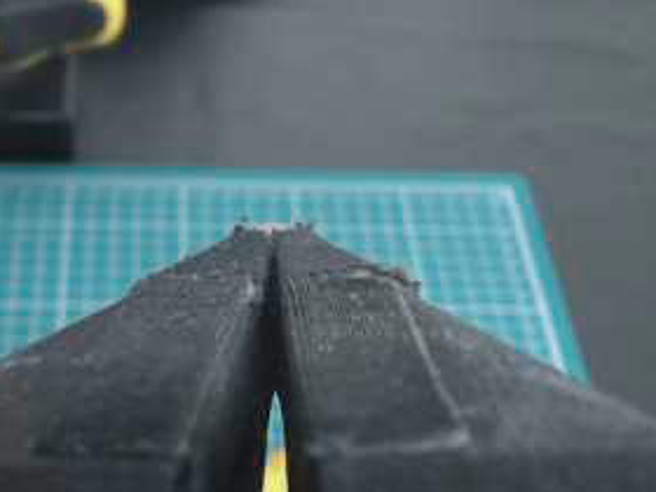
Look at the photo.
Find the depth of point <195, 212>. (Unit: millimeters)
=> 642
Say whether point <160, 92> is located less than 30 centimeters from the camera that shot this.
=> nope
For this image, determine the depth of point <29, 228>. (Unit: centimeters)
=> 62.2
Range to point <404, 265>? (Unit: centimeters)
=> 63.1
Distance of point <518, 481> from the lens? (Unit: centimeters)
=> 7.4
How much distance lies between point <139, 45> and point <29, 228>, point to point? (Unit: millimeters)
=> 147
